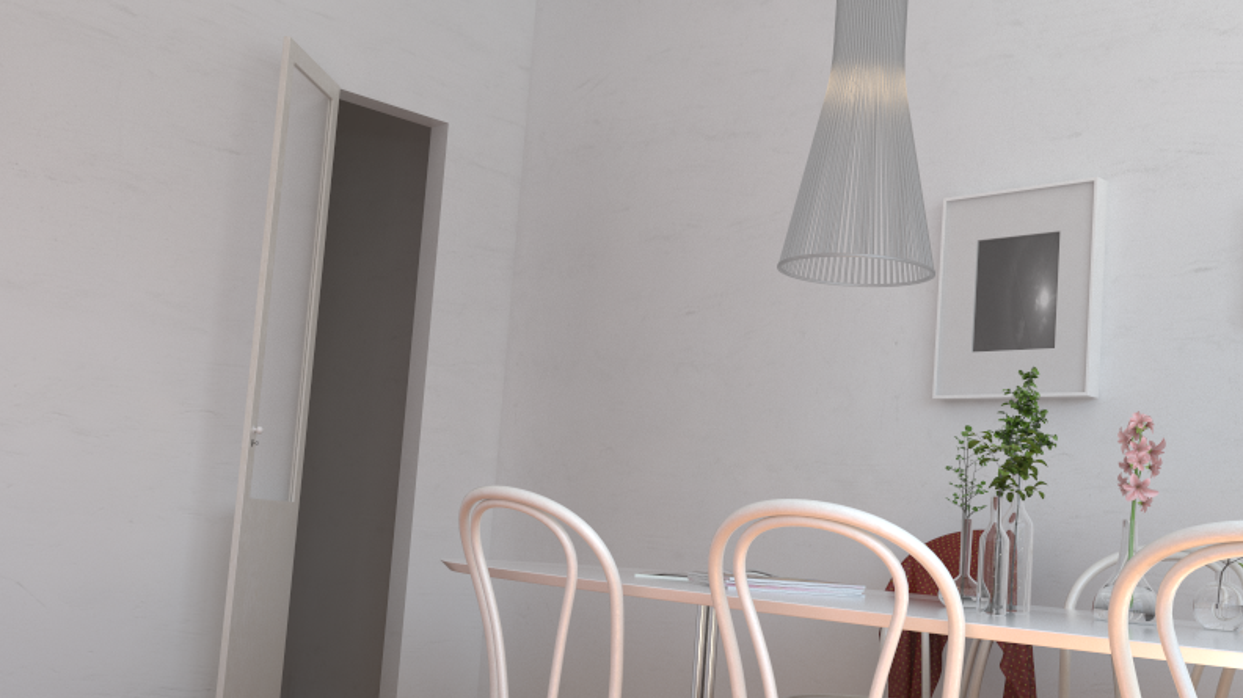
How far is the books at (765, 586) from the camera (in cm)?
255.8
